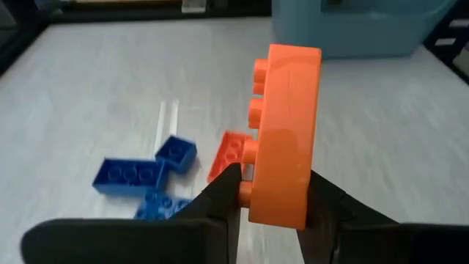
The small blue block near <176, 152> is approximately 4 centimetres in width.
